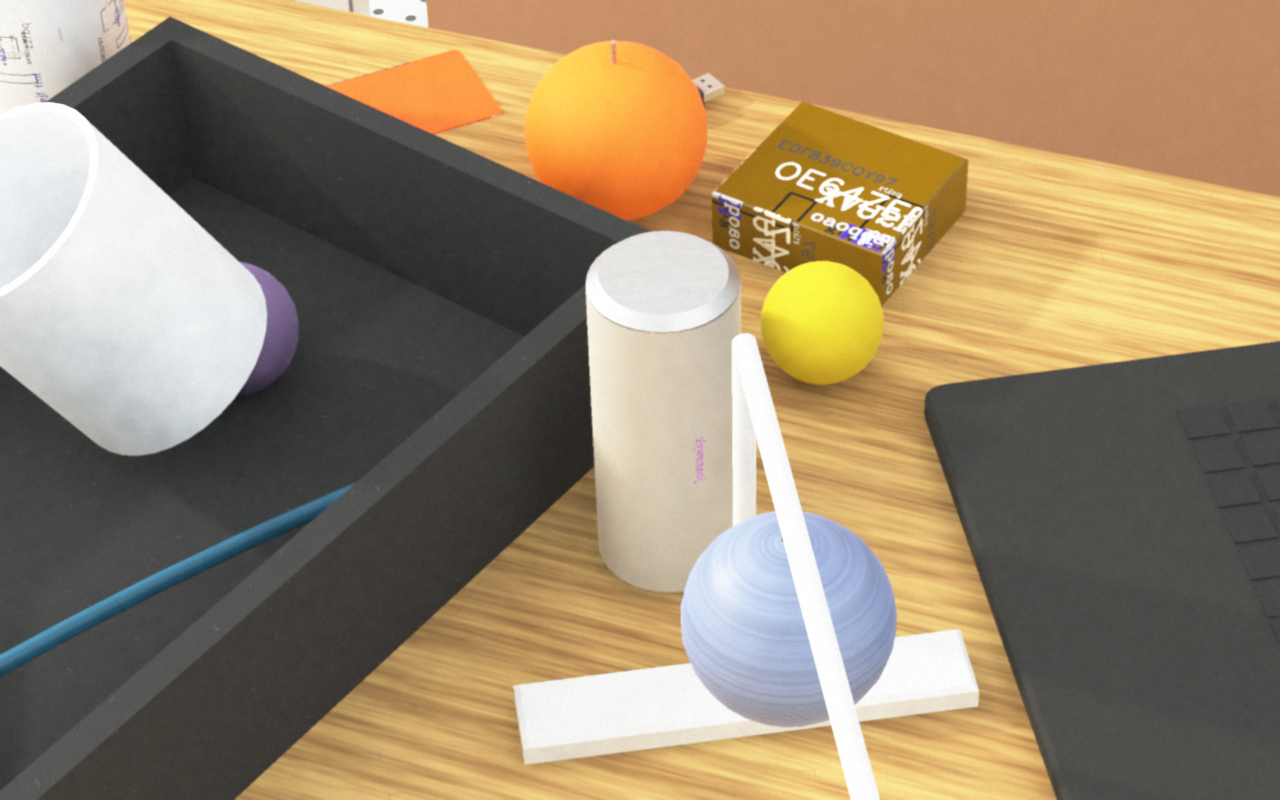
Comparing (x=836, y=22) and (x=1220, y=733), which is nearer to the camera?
(x=1220, y=733)

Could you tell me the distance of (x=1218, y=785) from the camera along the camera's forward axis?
1.015 metres

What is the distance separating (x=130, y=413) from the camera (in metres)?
1.101

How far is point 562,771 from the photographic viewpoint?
3.421ft

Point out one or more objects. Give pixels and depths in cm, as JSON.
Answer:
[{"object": "box", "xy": [840, 198], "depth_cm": 122.9}]

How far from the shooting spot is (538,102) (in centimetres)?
123.9

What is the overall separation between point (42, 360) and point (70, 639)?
0.337 feet

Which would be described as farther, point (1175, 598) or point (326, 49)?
point (326, 49)

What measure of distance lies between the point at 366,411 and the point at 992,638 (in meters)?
0.265

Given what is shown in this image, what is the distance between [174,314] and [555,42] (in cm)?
77.7

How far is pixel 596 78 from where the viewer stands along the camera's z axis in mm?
1227

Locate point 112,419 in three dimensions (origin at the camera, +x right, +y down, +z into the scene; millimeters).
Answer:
(-193, 7, 1104)

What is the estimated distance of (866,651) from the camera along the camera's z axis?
0.908m

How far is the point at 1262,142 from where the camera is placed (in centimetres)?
169.3

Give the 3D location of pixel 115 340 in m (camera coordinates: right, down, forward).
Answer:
(-0.186, -0.021, 1.073)

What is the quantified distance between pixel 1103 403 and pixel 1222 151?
1.926ft

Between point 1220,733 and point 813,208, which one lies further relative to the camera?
point 813,208

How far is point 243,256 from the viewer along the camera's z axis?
1252 millimetres
